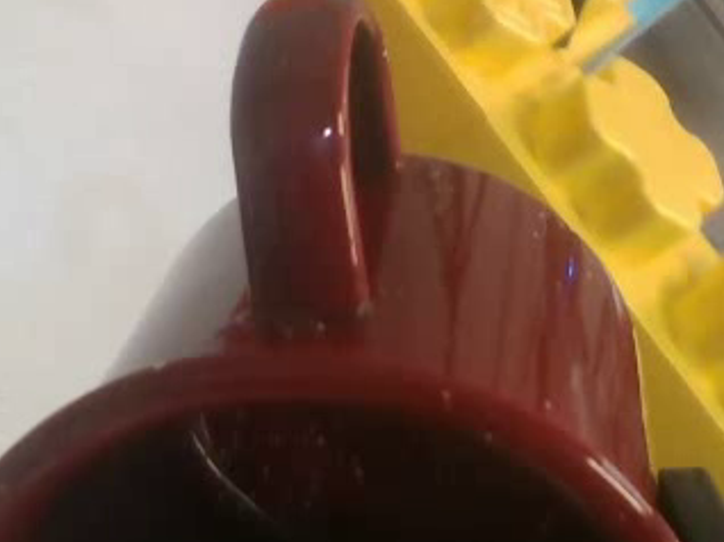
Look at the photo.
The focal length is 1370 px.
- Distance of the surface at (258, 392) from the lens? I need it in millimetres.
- 131 mm
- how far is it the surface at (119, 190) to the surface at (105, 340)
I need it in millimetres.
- 61 mm
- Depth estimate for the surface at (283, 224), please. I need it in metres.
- 0.135 m
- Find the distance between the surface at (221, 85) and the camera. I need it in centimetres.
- 51.8 cm
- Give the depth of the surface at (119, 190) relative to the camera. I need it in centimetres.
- 45.3 cm
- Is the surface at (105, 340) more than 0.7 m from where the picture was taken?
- No
